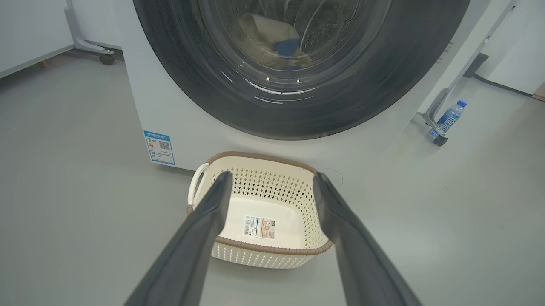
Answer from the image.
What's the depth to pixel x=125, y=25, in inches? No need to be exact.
about 14 in
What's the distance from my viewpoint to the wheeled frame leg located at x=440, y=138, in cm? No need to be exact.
about 101 cm
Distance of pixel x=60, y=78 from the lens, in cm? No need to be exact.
about 87 cm
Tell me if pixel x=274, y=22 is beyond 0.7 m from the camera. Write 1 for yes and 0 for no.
0
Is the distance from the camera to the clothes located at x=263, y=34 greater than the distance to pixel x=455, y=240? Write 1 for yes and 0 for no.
0
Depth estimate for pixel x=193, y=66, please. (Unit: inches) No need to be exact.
about 14 in
